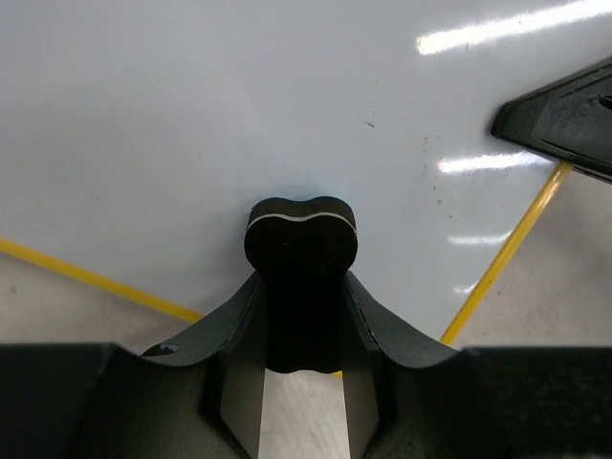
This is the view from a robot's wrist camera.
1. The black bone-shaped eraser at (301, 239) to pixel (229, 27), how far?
7.6 cm
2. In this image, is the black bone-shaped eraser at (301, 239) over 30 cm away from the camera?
nope
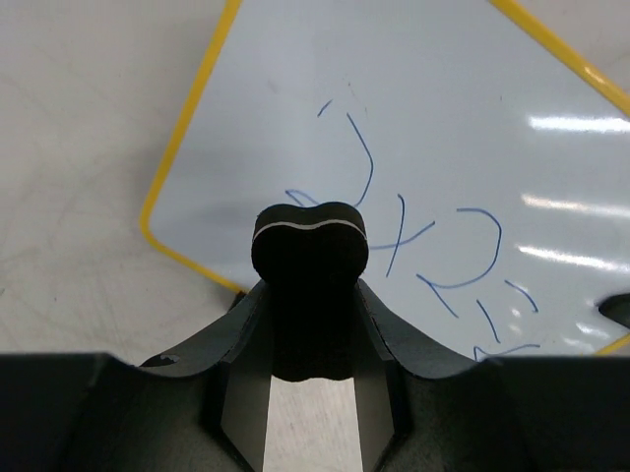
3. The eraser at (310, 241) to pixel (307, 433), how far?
22.2 cm
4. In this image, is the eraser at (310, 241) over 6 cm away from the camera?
yep
